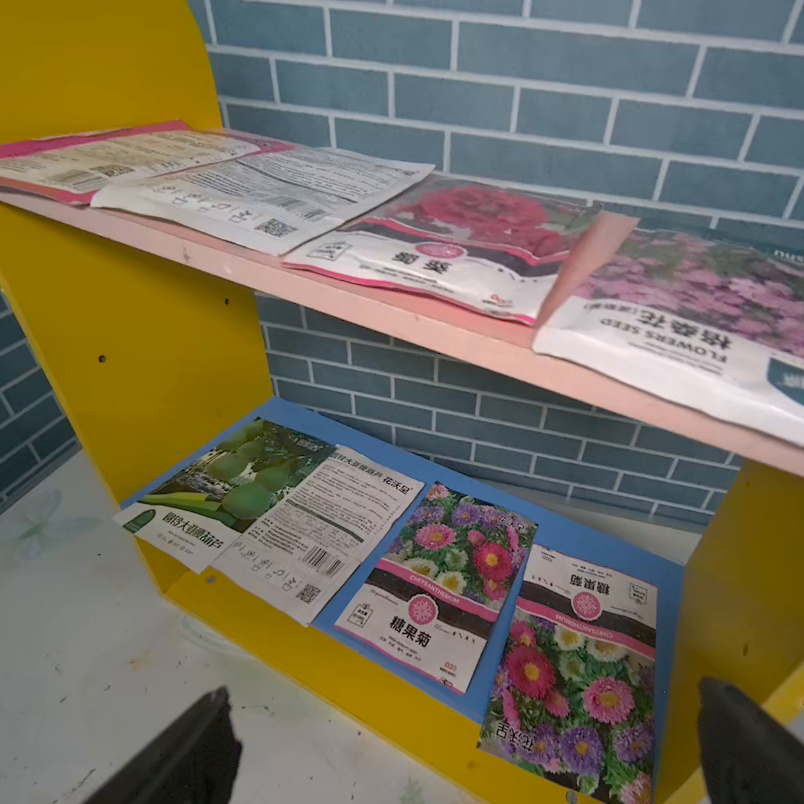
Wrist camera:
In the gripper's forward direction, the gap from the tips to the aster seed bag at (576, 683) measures 7.1 inches.
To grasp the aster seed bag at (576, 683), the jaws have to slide right.
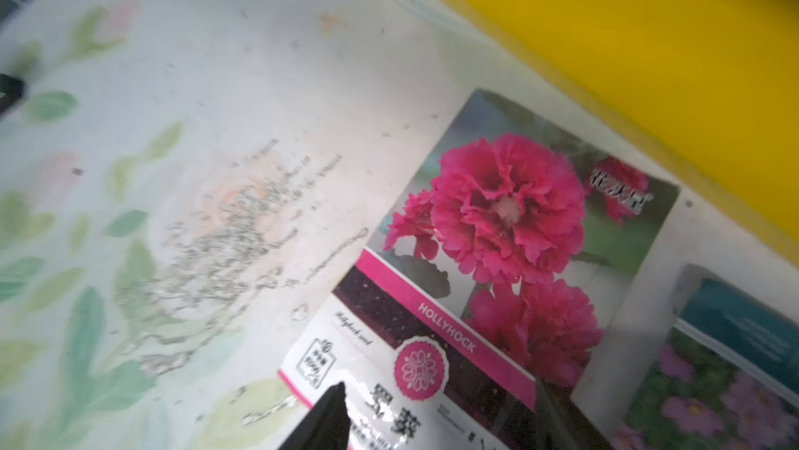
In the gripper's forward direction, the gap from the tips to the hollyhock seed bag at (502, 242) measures 2.5 inches.
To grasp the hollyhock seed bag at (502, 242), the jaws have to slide right.
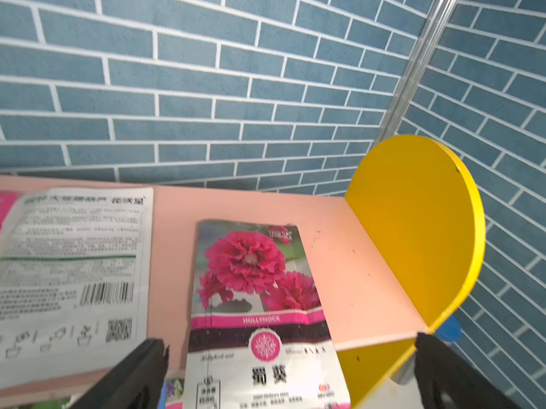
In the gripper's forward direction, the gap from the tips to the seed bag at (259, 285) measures 4.7 inches.
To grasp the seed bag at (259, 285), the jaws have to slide left.
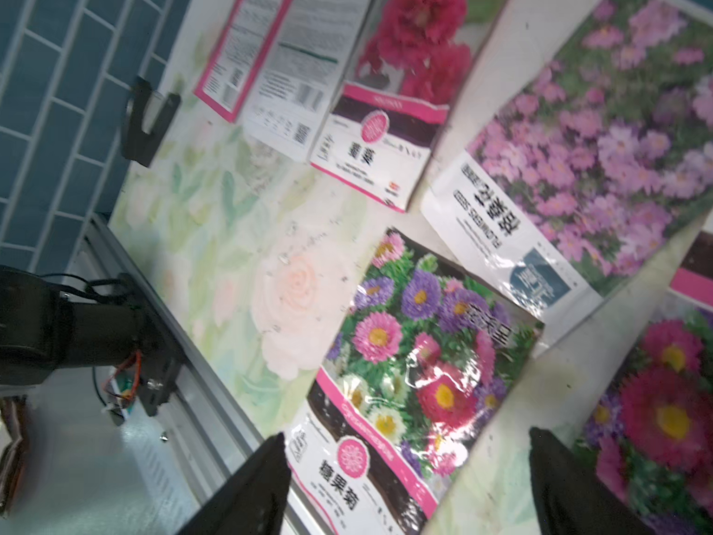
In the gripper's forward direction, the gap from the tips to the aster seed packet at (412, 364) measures 3.2 inches.
